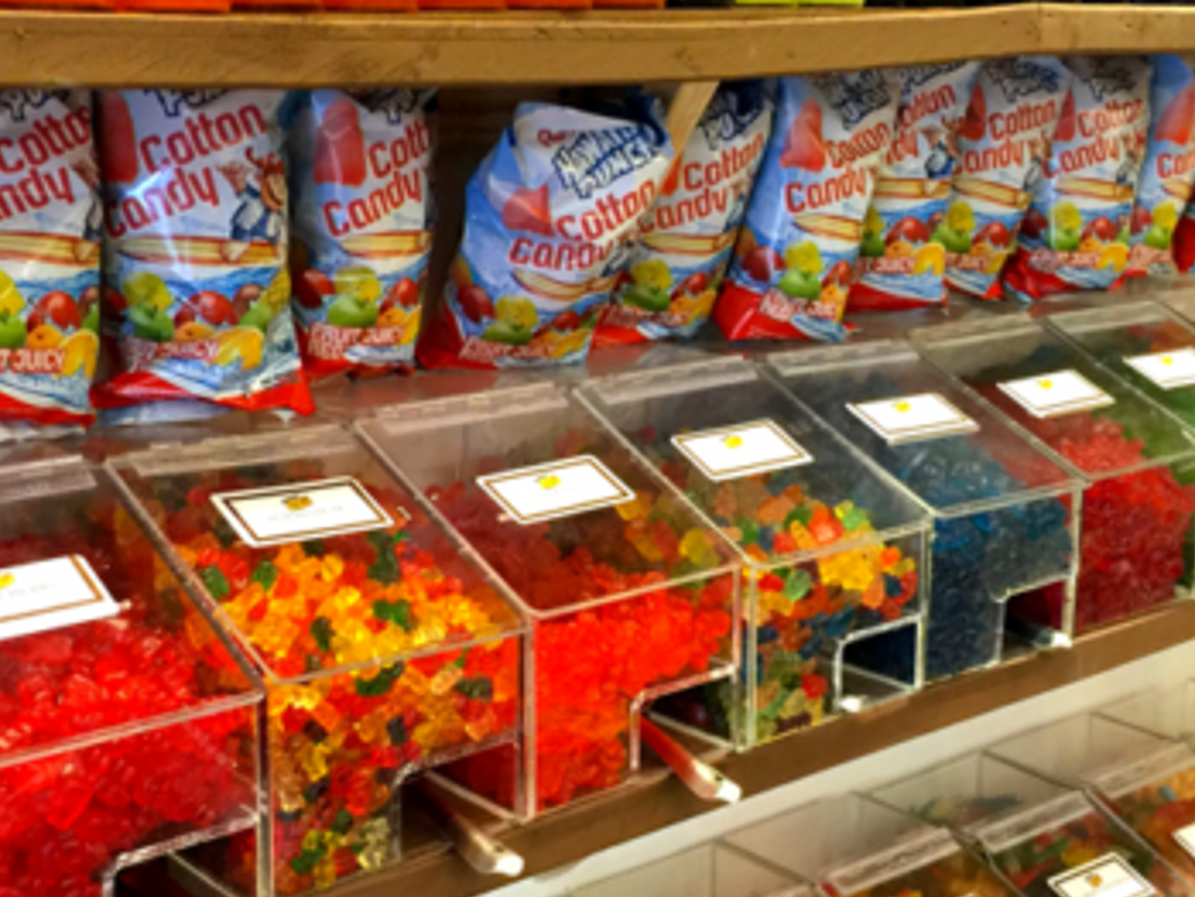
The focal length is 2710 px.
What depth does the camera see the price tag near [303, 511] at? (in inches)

59.8

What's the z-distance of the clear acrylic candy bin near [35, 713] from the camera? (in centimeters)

131.5

